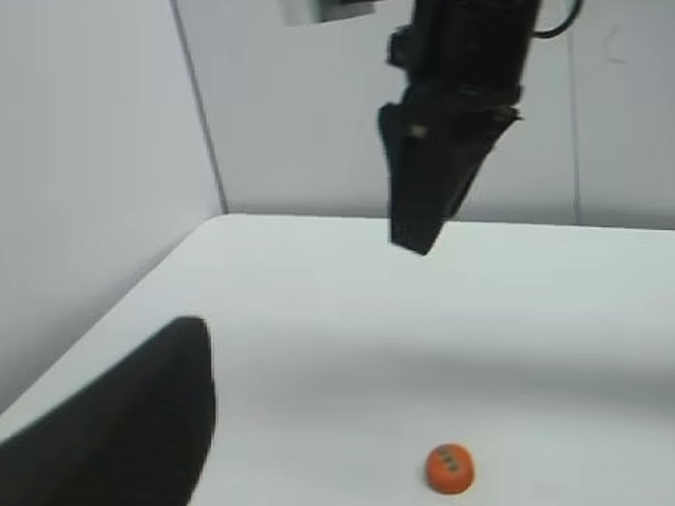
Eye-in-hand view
A grasp on the small round orange screw cap located at <451, 468> requires a jaw opening of about 1.2 inches.
